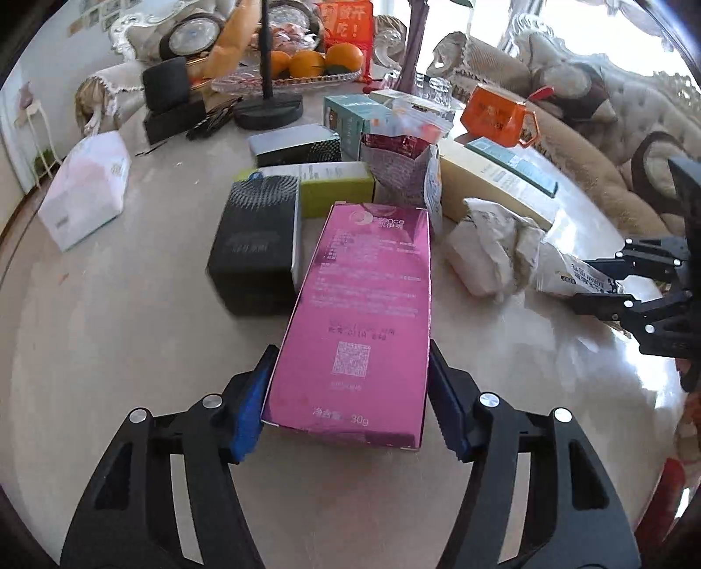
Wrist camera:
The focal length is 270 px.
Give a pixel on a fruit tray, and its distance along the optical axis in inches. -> (306, 70), 14.4 inches
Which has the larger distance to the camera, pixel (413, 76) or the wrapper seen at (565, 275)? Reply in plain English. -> As for pixel (413, 76) and the wrapper seen at (565, 275), the farther away is pixel (413, 76).
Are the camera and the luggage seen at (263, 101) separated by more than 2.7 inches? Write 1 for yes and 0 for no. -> No luggage in view, so I can't say.
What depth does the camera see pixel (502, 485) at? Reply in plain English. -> As far as I can tell, pixel (502, 485) is 1.6 inches from the camera.
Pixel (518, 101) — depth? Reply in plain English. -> As far as I can tell, pixel (518, 101) is 10.1 inches from the camera.
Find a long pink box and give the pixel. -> (368, 280)
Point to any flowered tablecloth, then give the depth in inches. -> This photo doesn't show any flowered tablecloth.
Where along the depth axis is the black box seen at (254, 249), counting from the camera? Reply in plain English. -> The camera is separated from the black box seen at (254, 249) by 4.4 inches.
